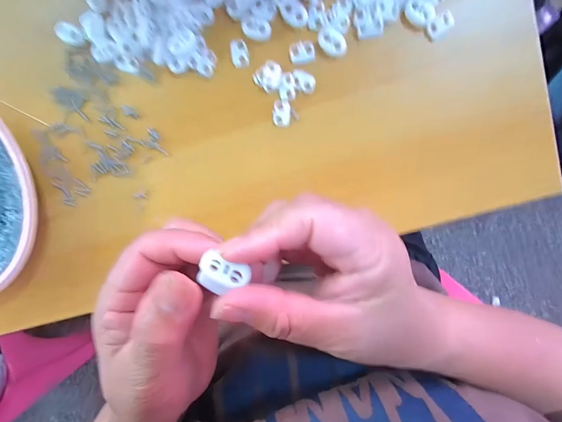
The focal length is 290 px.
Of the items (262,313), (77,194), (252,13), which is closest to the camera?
(262,313)

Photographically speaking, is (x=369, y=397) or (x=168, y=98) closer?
(x=369, y=397)

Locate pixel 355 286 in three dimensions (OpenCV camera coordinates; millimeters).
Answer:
(32, 32, 123)

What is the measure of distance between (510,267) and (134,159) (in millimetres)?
925

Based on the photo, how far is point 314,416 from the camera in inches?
6.38

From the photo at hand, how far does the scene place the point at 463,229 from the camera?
2.472 ft

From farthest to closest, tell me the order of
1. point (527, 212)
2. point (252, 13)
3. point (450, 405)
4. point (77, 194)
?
point (527, 212)
point (77, 194)
point (252, 13)
point (450, 405)

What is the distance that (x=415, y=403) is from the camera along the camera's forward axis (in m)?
0.158

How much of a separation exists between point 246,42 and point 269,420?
25.8 cm

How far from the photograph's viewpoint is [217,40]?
0.228m

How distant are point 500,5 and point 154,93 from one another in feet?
0.894

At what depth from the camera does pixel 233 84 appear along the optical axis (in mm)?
234

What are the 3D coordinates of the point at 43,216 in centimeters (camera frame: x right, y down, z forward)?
(-21.2, 0.5, 25.9)

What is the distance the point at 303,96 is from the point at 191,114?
0.306 feet

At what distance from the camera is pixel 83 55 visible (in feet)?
0.777

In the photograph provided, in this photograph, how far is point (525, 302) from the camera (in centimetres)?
77.8

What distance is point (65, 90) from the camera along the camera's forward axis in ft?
0.784

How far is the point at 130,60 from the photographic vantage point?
233mm

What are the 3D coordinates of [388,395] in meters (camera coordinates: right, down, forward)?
(0.061, 0.105, 0.164)

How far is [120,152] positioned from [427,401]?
28.0 centimetres

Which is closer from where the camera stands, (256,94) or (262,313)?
(262,313)

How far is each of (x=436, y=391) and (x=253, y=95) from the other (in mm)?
235

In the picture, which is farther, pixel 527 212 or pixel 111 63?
pixel 527 212
